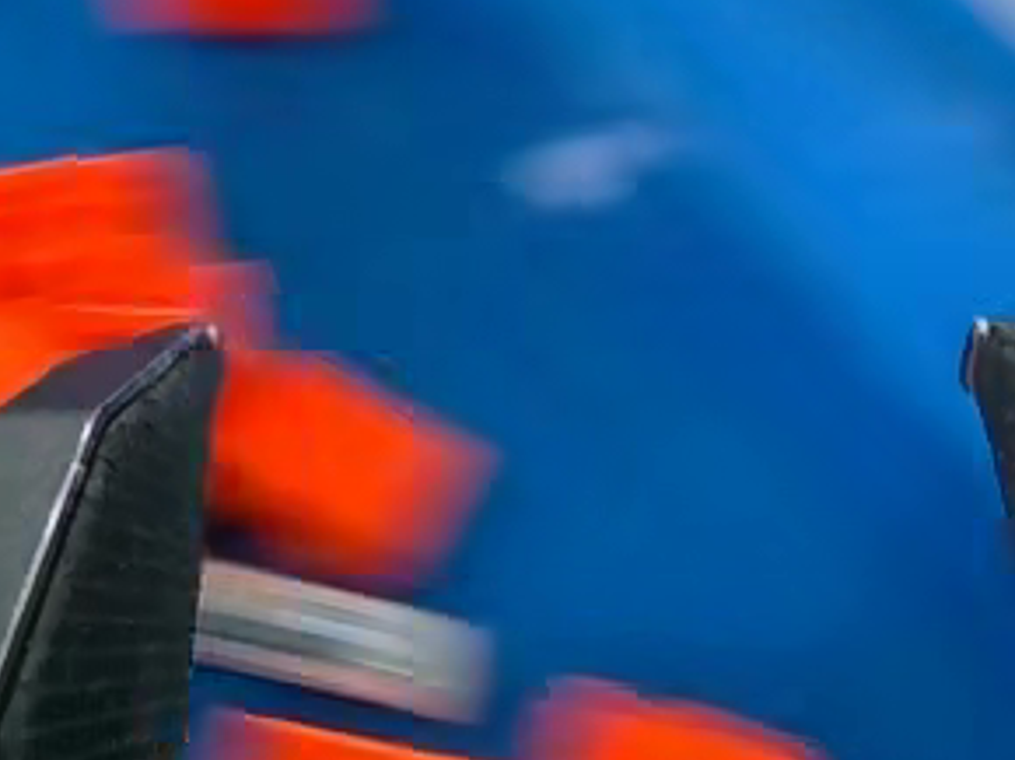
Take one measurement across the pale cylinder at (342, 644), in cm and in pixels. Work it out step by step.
Real span ≈ 1.2 cm
Endpoints: (331, 693), (354, 595)
Span in pixels = √((354 − 331)² + (693 − 595)²) = 101 px
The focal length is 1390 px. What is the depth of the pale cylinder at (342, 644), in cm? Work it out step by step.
Distance = focal length × real span ÷ span in pixels = 1390 × 1.2 ÷ 101 = 16.5 cm
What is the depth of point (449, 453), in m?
0.178
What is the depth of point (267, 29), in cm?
21.3
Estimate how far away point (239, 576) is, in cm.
16.5
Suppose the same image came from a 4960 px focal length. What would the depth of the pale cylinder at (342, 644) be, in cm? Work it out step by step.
Distance = focal length × real span ÷ span in pixels = 4960 × 1.2 ÷ 101 = 58.9 cm
